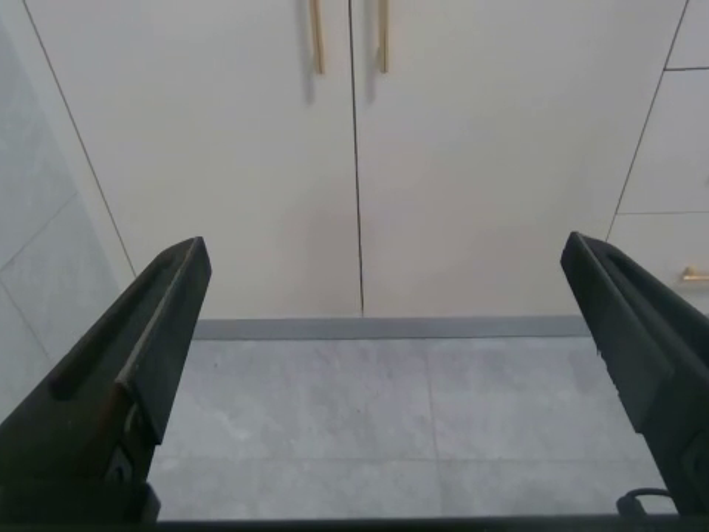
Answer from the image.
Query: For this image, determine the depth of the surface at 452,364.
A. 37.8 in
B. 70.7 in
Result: A
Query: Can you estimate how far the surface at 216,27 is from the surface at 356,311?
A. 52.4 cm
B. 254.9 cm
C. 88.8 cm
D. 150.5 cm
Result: A
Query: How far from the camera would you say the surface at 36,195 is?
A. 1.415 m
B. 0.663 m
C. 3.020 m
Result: B
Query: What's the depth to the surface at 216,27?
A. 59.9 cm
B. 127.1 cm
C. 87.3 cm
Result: A
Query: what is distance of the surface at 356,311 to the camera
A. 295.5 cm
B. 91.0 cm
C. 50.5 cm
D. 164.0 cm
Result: B
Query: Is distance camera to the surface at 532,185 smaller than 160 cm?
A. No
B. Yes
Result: B
